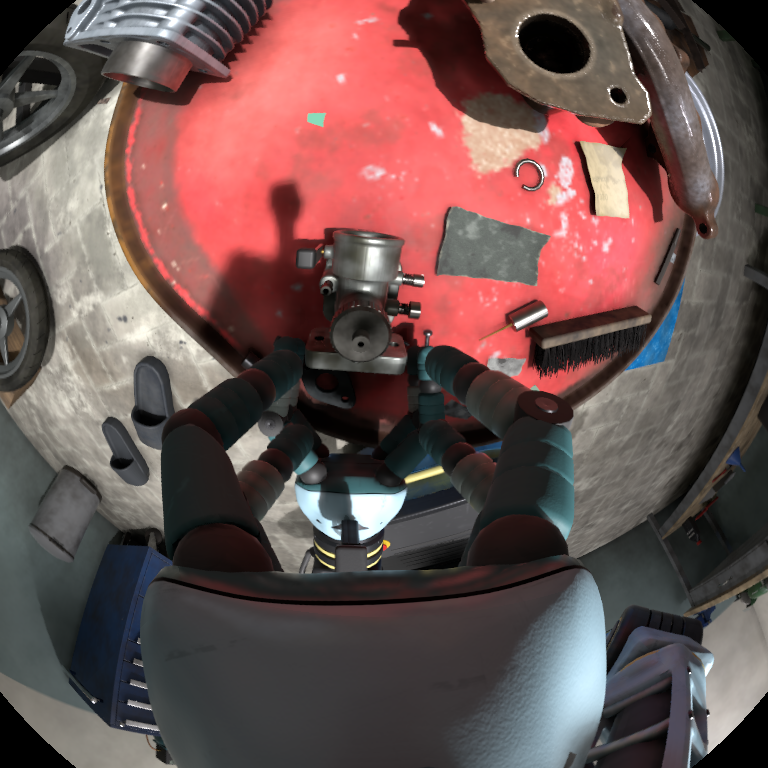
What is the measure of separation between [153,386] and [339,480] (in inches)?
23.92

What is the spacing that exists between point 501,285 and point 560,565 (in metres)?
0.23

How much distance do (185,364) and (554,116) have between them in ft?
2.34

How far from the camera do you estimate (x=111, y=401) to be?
0.57 m

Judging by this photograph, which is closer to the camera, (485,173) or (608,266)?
(485,173)

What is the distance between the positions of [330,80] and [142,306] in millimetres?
570

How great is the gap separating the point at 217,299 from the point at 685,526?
8.749 ft

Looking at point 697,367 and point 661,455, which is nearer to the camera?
point 697,367

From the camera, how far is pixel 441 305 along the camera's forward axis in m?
0.23

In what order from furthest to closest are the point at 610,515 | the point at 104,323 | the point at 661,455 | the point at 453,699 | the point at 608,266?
the point at 610,515, the point at 661,455, the point at 104,323, the point at 608,266, the point at 453,699

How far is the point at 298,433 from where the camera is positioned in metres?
0.13

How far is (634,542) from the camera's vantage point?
1.44 metres

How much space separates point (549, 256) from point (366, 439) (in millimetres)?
243

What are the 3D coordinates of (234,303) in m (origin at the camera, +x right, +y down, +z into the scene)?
(-0.122, -0.066, 0.216)

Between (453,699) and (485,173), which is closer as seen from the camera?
(453,699)

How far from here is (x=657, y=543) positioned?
4.329 feet

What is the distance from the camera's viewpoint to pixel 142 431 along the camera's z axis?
0.53 metres

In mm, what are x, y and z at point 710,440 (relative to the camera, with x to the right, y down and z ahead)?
(2074, 359, 1026)

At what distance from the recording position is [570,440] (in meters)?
0.06

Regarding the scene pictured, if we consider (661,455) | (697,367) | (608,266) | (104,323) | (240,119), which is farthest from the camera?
(661,455)

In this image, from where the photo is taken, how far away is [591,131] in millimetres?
141

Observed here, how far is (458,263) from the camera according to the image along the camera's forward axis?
0.695 ft

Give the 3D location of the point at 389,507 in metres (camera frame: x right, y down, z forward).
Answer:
(0.004, 0.087, 0.196)
